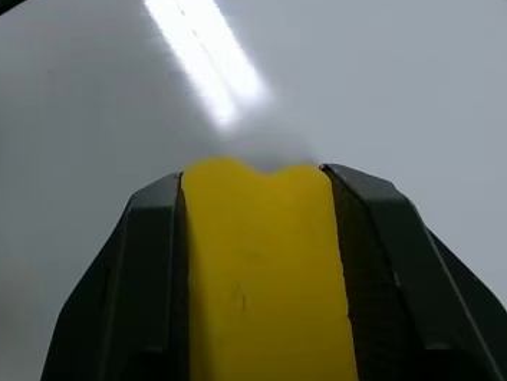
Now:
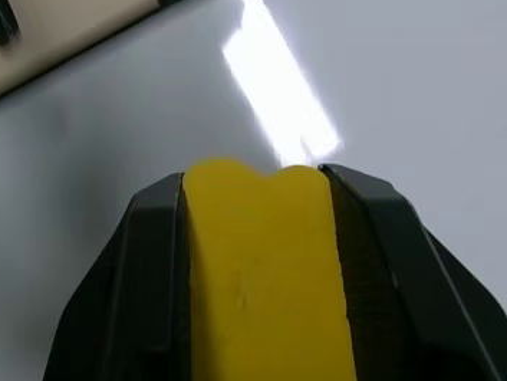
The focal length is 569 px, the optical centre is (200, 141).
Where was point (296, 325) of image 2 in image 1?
moved
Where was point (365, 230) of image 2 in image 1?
on the gripper
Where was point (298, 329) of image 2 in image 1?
moved
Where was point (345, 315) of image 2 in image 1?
on the gripper
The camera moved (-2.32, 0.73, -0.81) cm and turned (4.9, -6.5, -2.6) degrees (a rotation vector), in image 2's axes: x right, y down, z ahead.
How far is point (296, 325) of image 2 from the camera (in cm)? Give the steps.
Match in image 1: it moved, so can't triangulate
Estimated depth ≈ 8.3 cm
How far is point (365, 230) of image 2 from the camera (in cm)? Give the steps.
Match in image 1: it moves with the camera, so can't triangulate
Estimated depth ≈ 8.0 cm
